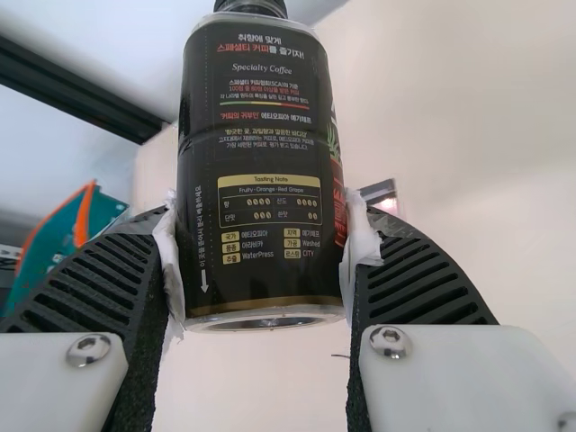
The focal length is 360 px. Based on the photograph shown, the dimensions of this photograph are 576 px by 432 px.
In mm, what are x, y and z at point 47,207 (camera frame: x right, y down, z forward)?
(-621, -21, 900)

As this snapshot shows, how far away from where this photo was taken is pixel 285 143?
10.2 centimetres

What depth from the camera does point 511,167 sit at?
8.16 inches

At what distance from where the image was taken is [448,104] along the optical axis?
9.51 inches

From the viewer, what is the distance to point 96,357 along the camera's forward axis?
60mm

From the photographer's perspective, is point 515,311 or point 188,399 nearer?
point 515,311

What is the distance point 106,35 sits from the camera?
0.421m

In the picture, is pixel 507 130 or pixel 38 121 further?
pixel 38 121

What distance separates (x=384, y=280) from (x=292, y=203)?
0.032 metres

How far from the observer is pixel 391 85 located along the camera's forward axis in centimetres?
27.5

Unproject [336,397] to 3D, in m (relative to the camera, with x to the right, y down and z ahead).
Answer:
(0.033, 0.126, 0.244)

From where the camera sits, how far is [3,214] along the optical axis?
94.5cm

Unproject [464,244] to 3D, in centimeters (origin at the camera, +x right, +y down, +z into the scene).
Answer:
(10.7, 1.8, 21.4)

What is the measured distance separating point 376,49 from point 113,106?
1.261 ft

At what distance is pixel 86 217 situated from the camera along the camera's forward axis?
489 mm

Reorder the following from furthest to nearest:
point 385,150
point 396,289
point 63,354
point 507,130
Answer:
point 385,150 > point 507,130 > point 396,289 > point 63,354

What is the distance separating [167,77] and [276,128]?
44.5 cm

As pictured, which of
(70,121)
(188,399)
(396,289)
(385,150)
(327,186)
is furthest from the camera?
(70,121)

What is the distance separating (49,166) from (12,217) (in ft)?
1.305

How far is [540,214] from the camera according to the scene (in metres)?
0.193

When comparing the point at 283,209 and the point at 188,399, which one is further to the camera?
the point at 188,399

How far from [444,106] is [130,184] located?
472mm

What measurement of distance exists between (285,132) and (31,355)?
0.078 metres
